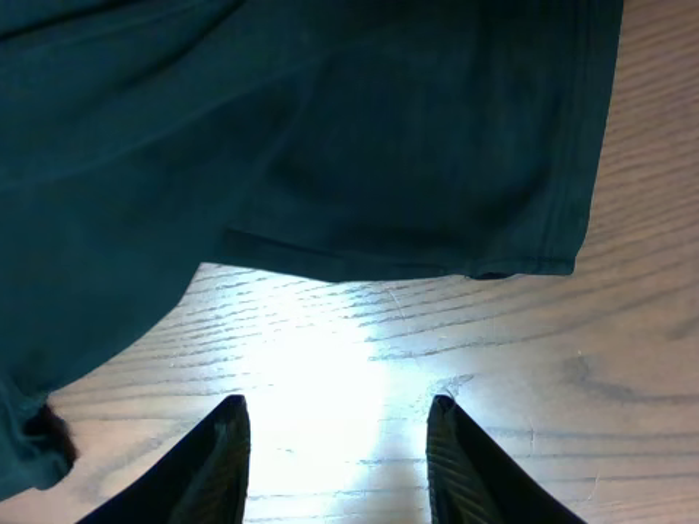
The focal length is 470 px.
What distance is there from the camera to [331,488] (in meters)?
0.287

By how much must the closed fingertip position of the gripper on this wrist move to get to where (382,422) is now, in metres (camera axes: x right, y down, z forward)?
(0.021, 0.057, 0.175)

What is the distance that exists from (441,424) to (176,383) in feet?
0.740

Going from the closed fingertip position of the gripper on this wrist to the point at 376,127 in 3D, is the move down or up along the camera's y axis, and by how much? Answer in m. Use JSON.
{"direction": "up", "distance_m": 0.097}

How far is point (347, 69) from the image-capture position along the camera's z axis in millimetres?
213

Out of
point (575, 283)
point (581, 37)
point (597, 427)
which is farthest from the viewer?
point (597, 427)

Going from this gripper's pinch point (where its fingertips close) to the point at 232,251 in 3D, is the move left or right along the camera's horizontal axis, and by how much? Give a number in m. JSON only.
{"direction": "left", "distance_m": 0.058}

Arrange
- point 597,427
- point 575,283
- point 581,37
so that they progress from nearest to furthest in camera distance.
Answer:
1. point 581,37
2. point 575,283
3. point 597,427

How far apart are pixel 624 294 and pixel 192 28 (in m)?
0.241

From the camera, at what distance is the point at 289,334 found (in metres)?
0.257

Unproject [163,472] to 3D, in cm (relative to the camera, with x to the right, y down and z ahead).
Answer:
(-2.5, 2.8, 6.2)

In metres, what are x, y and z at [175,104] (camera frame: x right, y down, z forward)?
(-0.081, -0.074, 0.218)

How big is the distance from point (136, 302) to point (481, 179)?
19.2cm

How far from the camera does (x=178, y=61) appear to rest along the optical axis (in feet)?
0.693

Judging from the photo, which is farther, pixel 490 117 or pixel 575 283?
pixel 575 283

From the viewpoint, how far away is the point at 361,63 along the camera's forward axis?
21.1 centimetres

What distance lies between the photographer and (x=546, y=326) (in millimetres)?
244

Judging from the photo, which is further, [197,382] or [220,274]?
[197,382]

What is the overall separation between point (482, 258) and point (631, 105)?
0.304ft

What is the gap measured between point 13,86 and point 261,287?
0.498 feet

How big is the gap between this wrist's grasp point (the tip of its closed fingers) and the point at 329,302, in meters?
0.155

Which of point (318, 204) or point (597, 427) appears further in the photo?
point (597, 427)

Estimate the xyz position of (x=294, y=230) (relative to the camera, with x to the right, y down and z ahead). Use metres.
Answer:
(-0.028, -0.016, 0.237)

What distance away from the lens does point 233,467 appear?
0.082 meters

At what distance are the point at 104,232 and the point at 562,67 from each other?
235mm

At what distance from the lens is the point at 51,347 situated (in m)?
0.270

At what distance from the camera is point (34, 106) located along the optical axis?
0.221m
